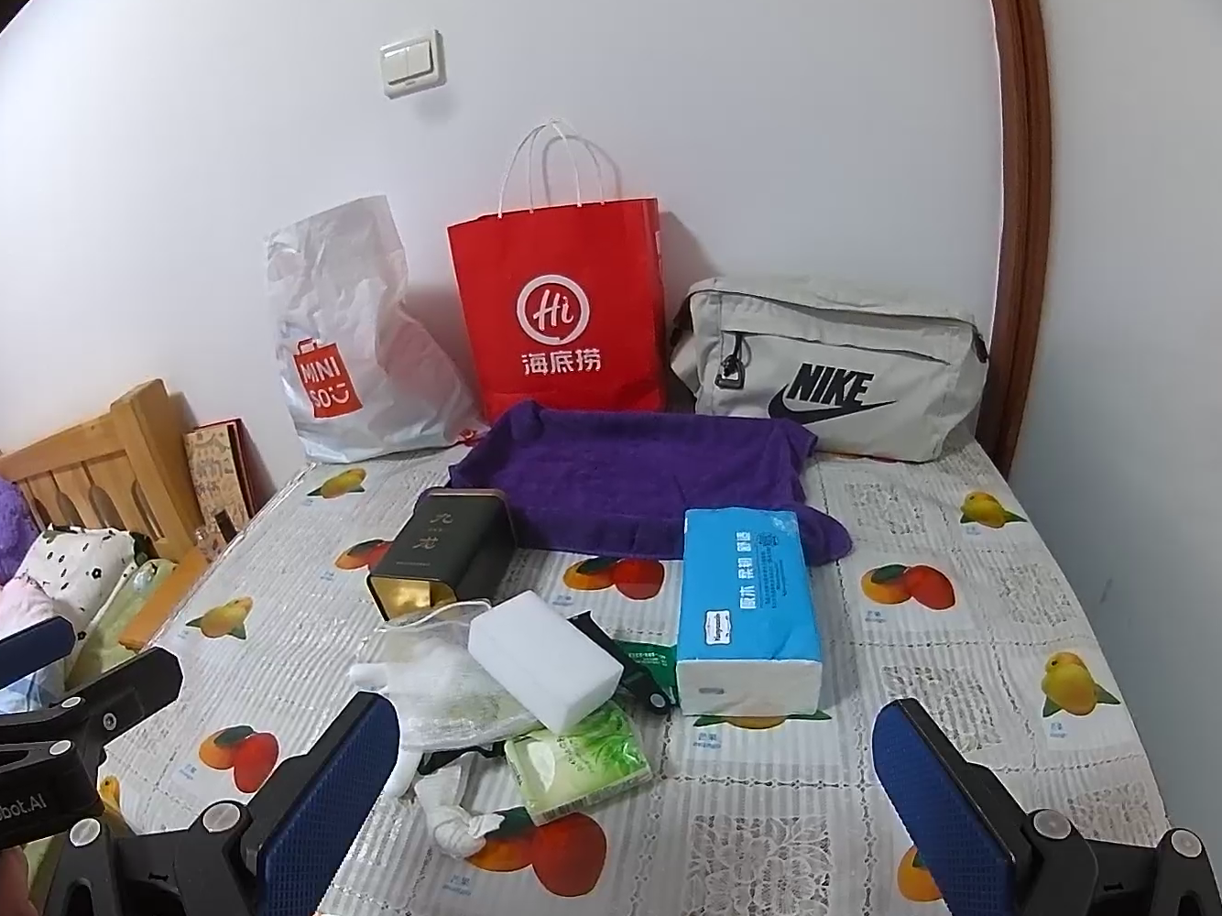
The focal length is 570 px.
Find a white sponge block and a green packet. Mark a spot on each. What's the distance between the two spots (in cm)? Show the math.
White sponge block: at (529, 648), depth ≈ 31.8 cm
Green packet: at (580, 768), depth ≈ 29.5 cm
Offset in the image plane ≈ 7.1 cm
Depth offset = 31.8 − 29.5 = 2.3 cm
Total distance = √(offset in the image plane² + depth offset²) = √(7.1² + 2.3²) = 7.5 cm
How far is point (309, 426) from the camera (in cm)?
64.2
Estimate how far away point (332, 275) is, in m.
0.511
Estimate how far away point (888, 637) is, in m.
0.388
